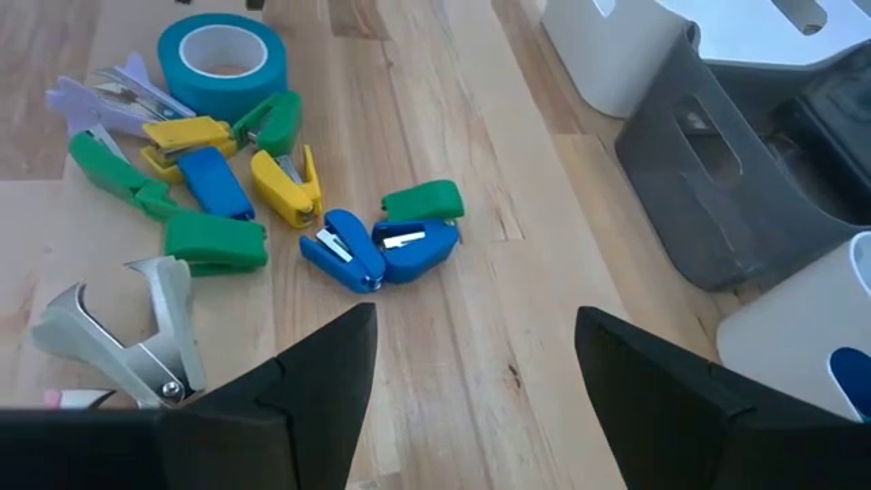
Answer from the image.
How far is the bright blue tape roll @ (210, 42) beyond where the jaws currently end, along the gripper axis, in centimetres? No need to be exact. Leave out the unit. 17
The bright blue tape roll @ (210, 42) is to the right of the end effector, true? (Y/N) N
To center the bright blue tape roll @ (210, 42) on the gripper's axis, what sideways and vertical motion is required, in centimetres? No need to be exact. left by 13, up by 8
